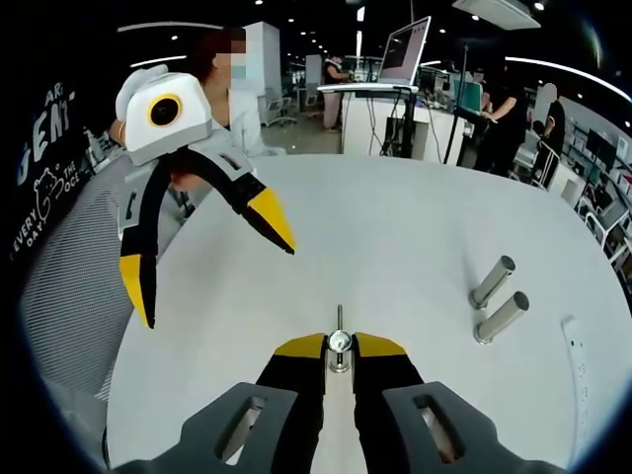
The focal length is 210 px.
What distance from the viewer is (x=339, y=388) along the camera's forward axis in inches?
5.26

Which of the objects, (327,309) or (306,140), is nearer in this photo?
(327,309)

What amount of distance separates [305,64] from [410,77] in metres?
4.43

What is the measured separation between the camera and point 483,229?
0.27 metres

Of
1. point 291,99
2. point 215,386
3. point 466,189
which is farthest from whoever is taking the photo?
point 291,99

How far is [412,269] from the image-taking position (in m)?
0.22

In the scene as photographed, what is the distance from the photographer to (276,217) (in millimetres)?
140

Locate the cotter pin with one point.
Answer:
(341, 318)

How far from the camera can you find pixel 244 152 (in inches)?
27.73

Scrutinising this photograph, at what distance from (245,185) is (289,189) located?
210mm

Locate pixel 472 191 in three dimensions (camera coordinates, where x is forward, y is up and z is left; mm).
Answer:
(356, 106, -302)

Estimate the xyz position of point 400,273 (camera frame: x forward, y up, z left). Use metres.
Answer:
(0.216, -0.034, -0.077)

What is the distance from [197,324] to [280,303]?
91mm

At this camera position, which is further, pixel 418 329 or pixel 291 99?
pixel 291 99

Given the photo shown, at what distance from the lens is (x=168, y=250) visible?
24.1 cm

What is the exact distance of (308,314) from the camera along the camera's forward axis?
0.601 ft

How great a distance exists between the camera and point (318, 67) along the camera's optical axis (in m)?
3.25
